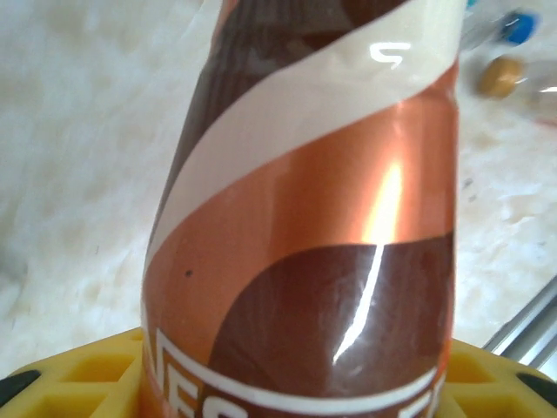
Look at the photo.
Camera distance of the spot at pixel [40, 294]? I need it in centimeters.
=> Depth: 28.4 cm.
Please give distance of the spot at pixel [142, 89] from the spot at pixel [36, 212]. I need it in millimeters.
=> Straight line: 146 mm.
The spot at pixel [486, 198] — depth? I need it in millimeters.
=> That's 349 mm.
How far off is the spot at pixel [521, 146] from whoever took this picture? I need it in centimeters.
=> The camera is 36.5 cm from the spot at pixel [521, 146].
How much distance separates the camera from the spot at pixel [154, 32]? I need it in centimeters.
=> Its depth is about 33.7 cm.
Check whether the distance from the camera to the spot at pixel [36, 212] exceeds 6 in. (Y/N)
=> Y
